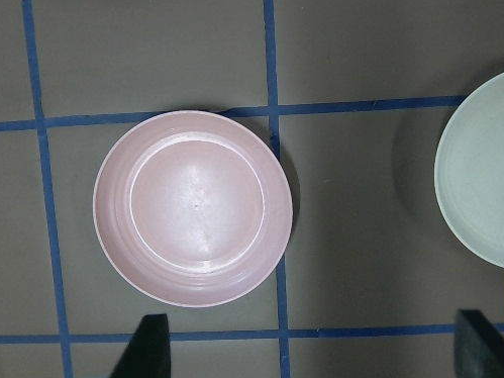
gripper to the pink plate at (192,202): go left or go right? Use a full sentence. With the gripper as reference, the pink plate at (192,202) sits to the left.
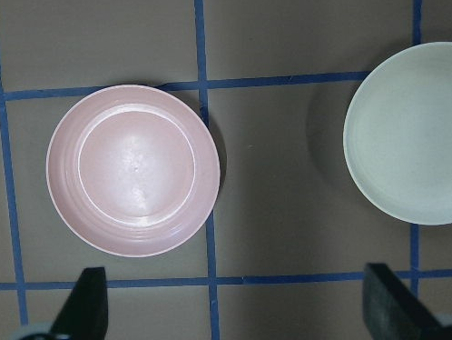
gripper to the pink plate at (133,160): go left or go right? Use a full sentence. With the gripper as reference, the pink plate at (133,160) sits to the left.
